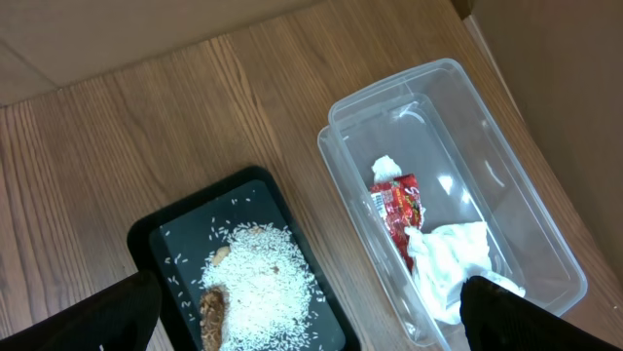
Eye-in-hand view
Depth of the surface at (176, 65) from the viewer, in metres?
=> 0.454 m
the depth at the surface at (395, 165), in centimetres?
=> 45.7 cm
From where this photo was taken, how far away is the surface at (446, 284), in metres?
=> 0.397 m
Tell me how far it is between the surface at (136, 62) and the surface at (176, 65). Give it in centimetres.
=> 5.5 cm
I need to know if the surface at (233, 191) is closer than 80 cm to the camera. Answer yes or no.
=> Yes
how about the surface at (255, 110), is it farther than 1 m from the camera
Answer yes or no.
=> No
